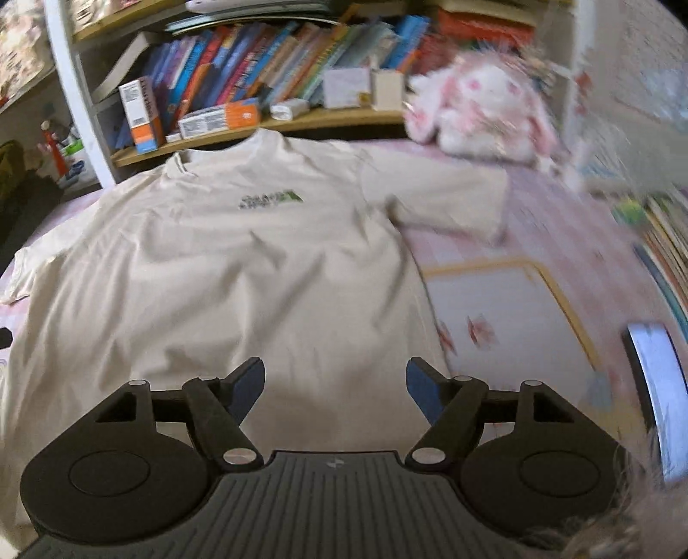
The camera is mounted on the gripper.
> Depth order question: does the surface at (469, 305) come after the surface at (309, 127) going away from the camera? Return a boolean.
false
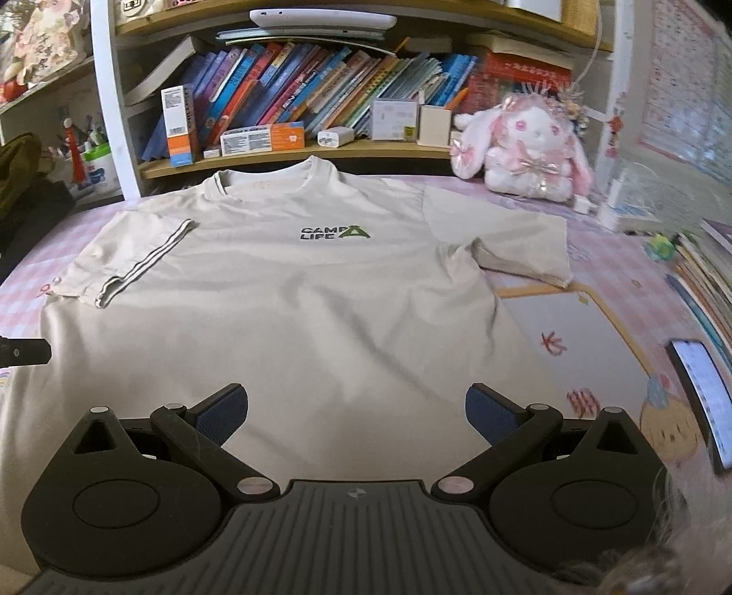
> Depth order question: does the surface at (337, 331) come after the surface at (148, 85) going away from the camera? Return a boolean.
false
